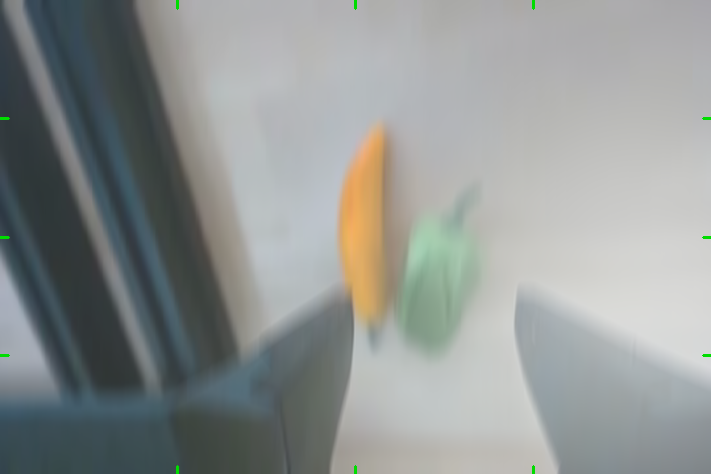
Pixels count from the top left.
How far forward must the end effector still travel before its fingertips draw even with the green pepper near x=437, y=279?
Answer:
0.011 meters
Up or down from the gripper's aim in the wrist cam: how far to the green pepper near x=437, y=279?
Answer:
up by 0.005 meters
